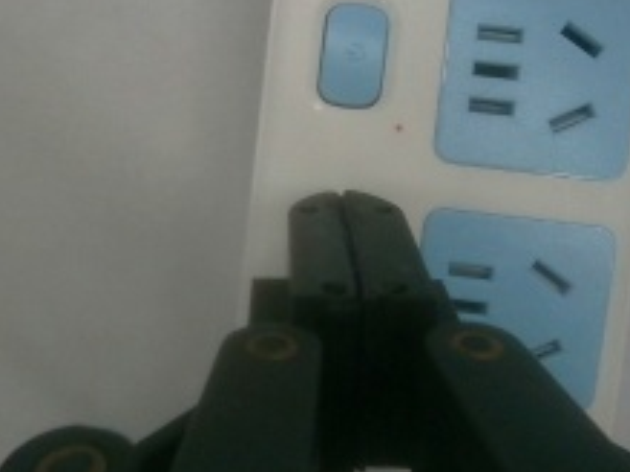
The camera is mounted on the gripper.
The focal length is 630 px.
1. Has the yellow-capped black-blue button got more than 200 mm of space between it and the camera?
I don't see any yellow-capped black-blue button in this image.
